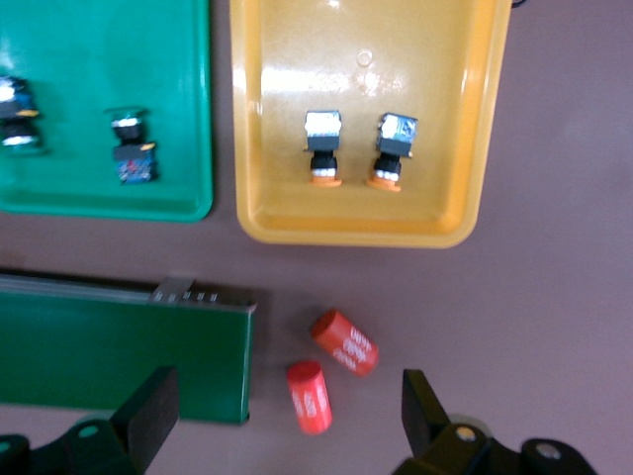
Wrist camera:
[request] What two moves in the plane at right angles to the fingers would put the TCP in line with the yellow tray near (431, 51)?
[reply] Shift 0.131 m right and 0.226 m up.
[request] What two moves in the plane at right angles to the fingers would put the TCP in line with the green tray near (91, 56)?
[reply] Shift 0.225 m left and 0.222 m up.
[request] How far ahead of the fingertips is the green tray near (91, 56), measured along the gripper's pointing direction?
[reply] Around 0.263 m forward.
